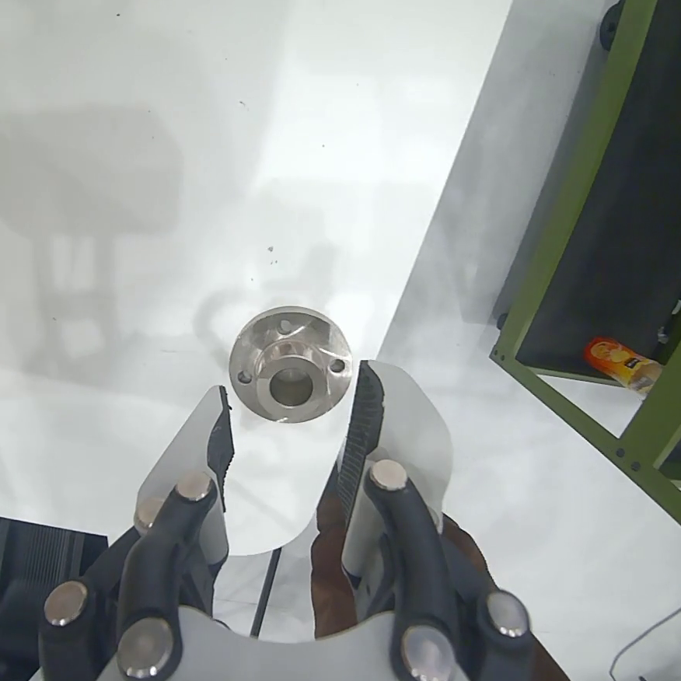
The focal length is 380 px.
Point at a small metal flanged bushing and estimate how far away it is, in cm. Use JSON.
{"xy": [290, 359], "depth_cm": 14.9}
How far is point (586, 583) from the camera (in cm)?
126.1
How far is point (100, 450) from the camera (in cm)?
20.0
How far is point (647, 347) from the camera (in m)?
0.706
